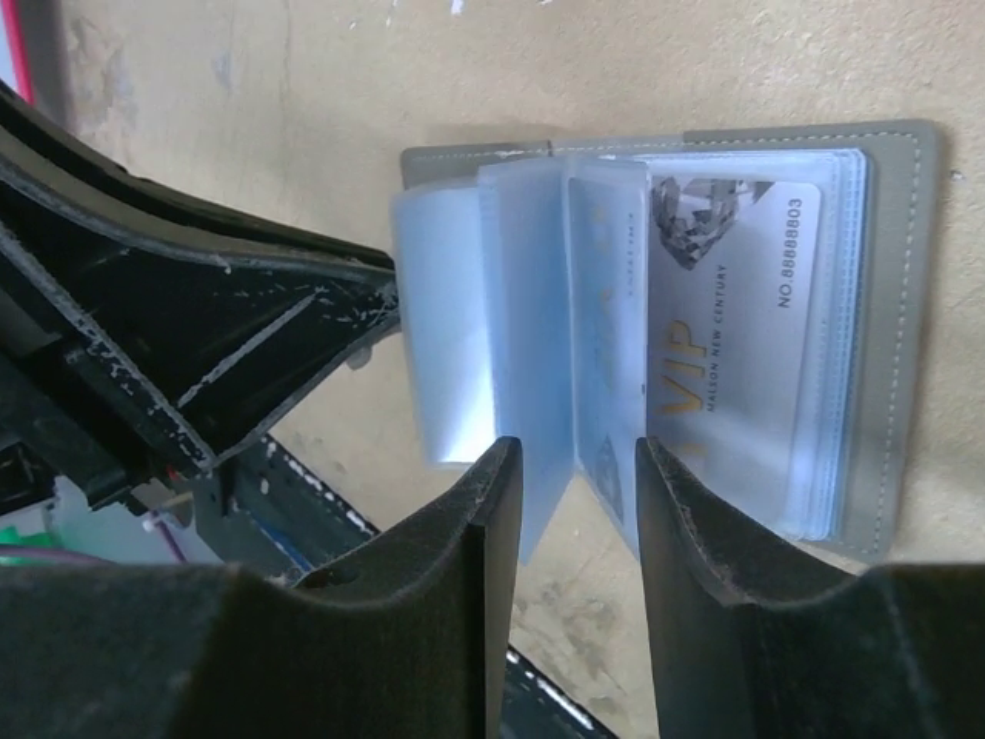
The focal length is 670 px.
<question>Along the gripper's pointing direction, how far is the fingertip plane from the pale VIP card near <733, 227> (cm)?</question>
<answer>Approx. 4.5 centimetres.</answer>
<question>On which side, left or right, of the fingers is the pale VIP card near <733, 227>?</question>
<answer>Hmm, right.</answer>
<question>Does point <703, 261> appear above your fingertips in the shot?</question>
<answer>Yes.</answer>
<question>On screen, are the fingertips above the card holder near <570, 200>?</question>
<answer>No.</answer>
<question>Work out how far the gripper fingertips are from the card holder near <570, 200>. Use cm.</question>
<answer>About 6.5 centimetres from the card holder near <570, 200>.</answer>
